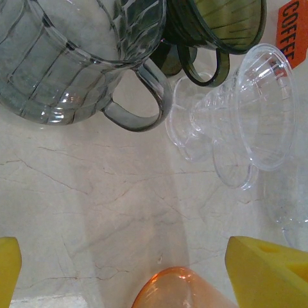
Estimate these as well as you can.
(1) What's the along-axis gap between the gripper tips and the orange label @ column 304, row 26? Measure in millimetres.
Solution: 317 mm ahead.
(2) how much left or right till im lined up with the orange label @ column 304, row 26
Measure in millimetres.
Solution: Just about 252 mm to the right.
